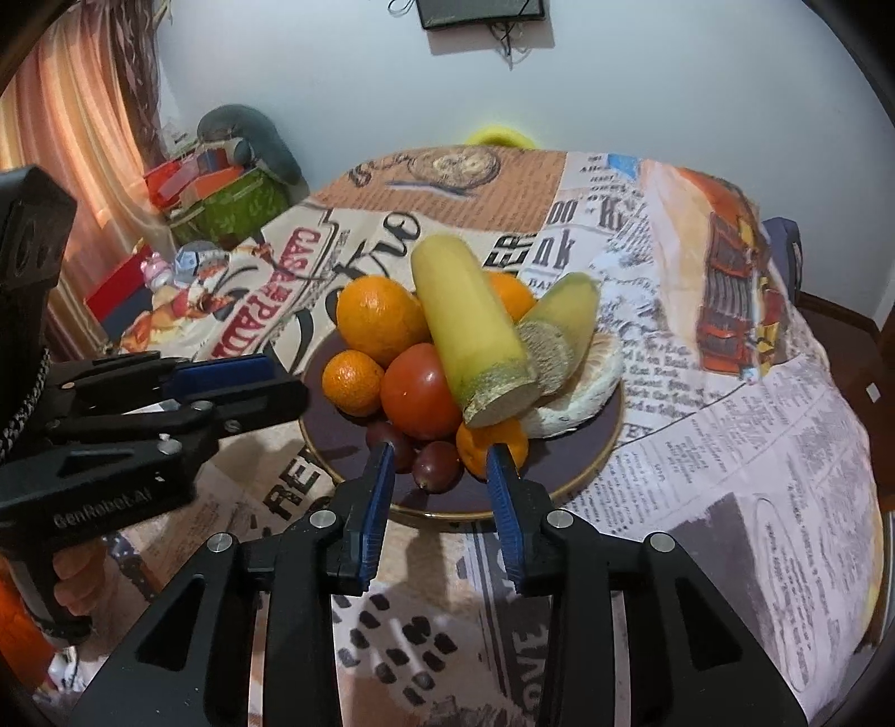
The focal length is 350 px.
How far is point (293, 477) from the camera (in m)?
0.18
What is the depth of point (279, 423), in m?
0.13
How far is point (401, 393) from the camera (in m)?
0.17
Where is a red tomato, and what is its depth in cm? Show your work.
Position in the image: (418, 402)
Opposite edges: (399, 354), (433, 439)
Span in pixels = sqrt((433 - 399)^2 + (439 - 354)^2) = 92 px
Real span ≈ 4.5 cm
Depth = focal length * real span / span in pixels = 350 * 4.5 / 92 = 17.1 cm
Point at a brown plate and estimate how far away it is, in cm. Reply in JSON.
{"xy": [564, 463], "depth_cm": 15.2}
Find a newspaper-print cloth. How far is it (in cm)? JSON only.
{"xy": [710, 352], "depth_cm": 18.8}
